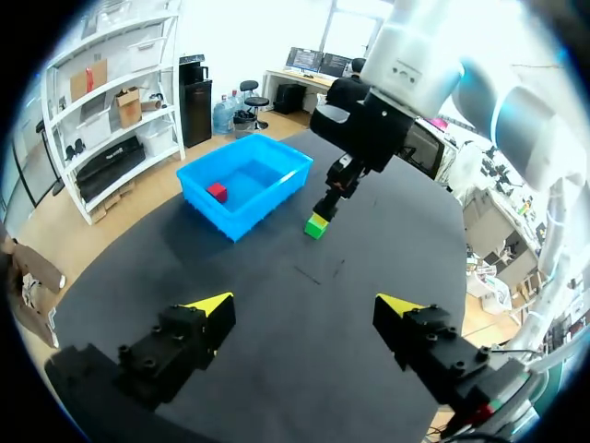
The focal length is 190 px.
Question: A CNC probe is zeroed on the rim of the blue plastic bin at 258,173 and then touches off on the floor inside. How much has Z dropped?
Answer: 6.7 cm.

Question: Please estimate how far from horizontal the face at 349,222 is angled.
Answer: 0 degrees.

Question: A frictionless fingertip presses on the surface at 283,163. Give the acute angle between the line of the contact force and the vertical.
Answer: 88 degrees.

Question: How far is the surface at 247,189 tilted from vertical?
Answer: 88 degrees.

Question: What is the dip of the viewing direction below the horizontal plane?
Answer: 48 degrees.

